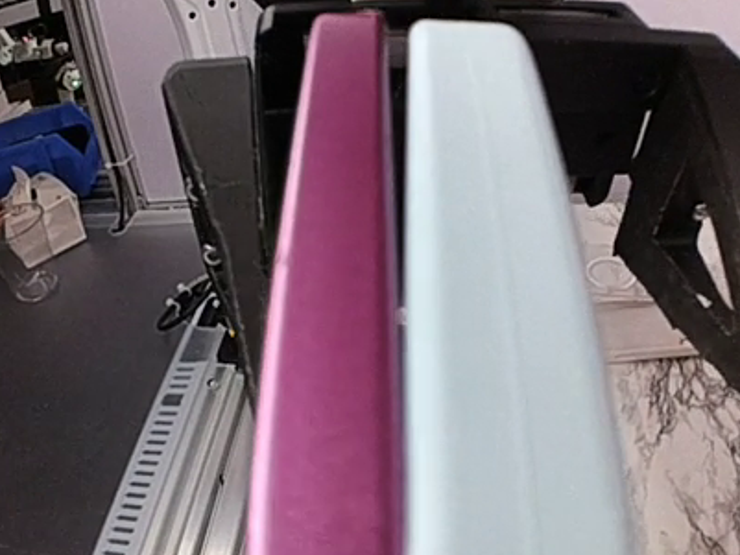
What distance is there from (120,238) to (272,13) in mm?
712

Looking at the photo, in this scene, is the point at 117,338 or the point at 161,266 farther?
the point at 161,266

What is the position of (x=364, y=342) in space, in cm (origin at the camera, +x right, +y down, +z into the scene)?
(-0.1, 0.6, 6.2)

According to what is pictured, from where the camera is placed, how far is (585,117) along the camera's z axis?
0.498 ft

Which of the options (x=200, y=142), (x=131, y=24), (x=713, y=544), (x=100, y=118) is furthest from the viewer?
(x=100, y=118)

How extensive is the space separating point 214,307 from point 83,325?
15.1 centimetres

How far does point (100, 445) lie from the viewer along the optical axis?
505mm

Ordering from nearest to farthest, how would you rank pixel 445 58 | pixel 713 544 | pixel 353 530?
pixel 353 530 → pixel 445 58 → pixel 713 544

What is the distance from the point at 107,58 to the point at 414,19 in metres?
0.710

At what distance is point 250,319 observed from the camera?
10.8cm

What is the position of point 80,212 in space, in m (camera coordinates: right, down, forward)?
(-0.418, -0.089, 0.849)

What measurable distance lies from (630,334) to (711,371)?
0.084 m

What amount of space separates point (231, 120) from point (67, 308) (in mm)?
634

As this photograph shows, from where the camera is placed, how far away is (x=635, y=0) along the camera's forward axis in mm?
642

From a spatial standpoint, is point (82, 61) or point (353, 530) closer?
point (353, 530)

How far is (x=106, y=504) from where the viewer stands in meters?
0.454

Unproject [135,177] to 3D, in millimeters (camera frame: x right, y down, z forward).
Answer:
(-320, -133, 822)

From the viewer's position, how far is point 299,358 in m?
0.061

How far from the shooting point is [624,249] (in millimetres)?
174

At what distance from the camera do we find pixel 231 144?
0.390 ft

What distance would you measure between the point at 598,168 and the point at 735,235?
0.056m

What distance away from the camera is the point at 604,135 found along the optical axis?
15.9 centimetres

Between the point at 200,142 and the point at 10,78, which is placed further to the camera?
the point at 10,78
